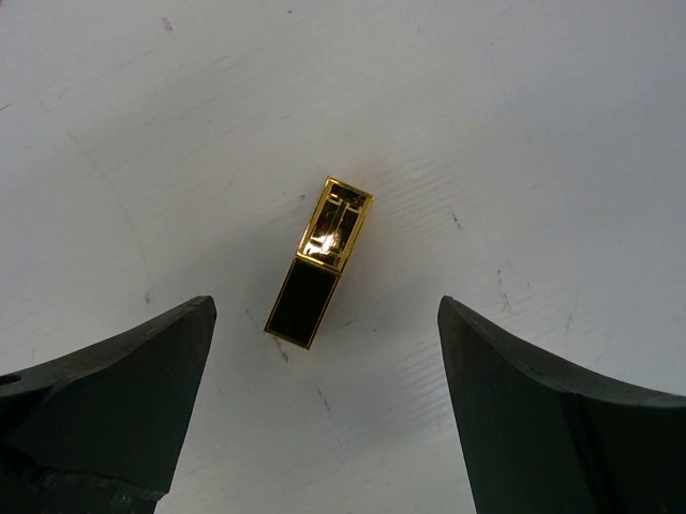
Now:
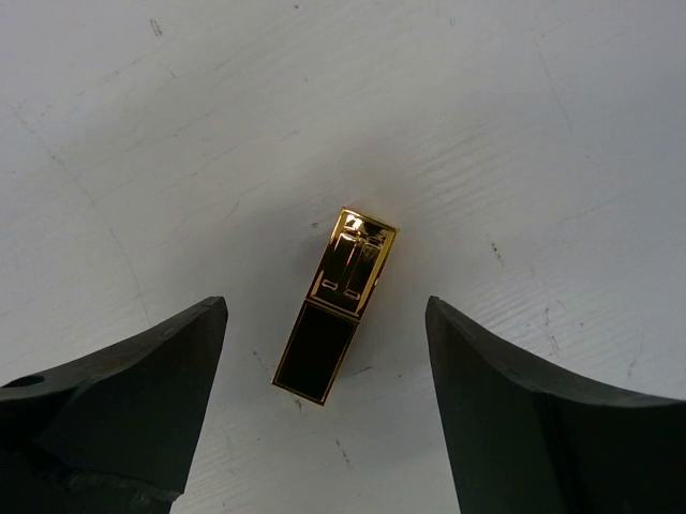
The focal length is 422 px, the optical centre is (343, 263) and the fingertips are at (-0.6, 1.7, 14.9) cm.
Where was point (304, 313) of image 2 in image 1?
[294, 268]
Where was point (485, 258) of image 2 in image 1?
[446, 225]
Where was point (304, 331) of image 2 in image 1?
[294, 283]
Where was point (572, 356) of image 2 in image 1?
[521, 311]
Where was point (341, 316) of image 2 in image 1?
[325, 270]
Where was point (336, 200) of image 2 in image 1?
[321, 175]
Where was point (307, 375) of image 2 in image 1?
[295, 322]
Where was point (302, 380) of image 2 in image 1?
[291, 327]
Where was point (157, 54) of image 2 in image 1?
[167, 46]
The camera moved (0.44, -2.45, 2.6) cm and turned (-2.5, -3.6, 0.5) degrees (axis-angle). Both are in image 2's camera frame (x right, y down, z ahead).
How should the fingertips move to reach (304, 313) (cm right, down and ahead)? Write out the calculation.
In image 1: (294, 268)
Lens distortion: small
Without the rotation = (294, 268) rotated by (2.5, 3.6, -0.5) degrees = (321, 250)
Parallax in y = 250 - 313 = -63 px
Pixels from centre = 250 - 263 = -13 px
Depth = (focal length * move down - pixels from centre * move ahead) / parallax = (422 * (-2.45) - (-13) * 2.6) / (-63) = (-1033.9 - (-33.8)) / (-63) = -1000.1 / (-63) = 15.9 cm
Right of the camera = (x - centre x) * depth / focal length = (304 - 343) * 15.9 / 422 = -1.5 cm
Down from the camera = (y - centre y) * depth / focal length = (313 - 263) * 15.9 / 422 = 1.9 cm
From the fingertips = (right, down, depth) - fingertips = (-1.5, 1.9, 15.9) - (-0.6, 1.7, 14.9) = (-0.9, 0.2, 1.0) cm
Between the fingers? yes
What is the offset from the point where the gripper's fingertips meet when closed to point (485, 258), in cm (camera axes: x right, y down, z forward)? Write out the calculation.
In image 1: (446, 225)
Lens distortion: small
Without the rotation = (446, 225) rotated by (2.5, 3.6, -0.5) degrees = (475, 204)
Parallax in y = 204 - 258 = -54 px
Pixels from centre = 204 - 263 = -59 px
Depth = (focal length * move down - pixels from centre * move ahead) / parallax = (422 * (-2.45) - (-59) * 2.6) / (-54) = (-1033.9 - (-153.4)) / (-54) = -880.5 / (-54) = 16.3 cm
Right of the camera = (x - centre x) * depth / focal length = (485 - 343) * 16.3 / 422 = 5.5 cm
Down from the camera = (y - centre y) * depth / focal length = (258 - 263) * 16.3 / 422 = -0.2 cm
From the fingertips = (right, down, depth) - fingertips = (5.5, -0.2, 16.3) - (-0.6, 1.7, 14.9) = (6.1, -1.9, 1.4) cm
Between the fingers? no
